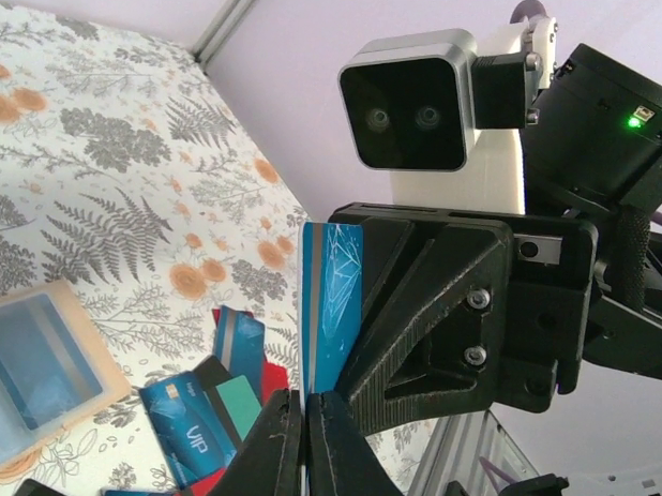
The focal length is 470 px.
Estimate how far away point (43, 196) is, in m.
0.40
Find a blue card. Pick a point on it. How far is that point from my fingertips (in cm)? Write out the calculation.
Where the fingertips would meet: pixel (306, 416), depth ≈ 9.5 cm
Blue card: pixel (199, 450), depth ≈ 36.2 cm
Forward = object depth - fingertip depth = 36.2 - 9.5 = 26.7 cm
Right of the fingertips ≈ -7.9 cm
Down from the fingertips ≈ 12.4 cm
Distance = √(forward² + right² + down²) = √(26.7² + (-7.9)² + 12.4²) = 30.5 cm
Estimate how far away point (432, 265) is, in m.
0.15
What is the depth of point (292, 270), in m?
0.60
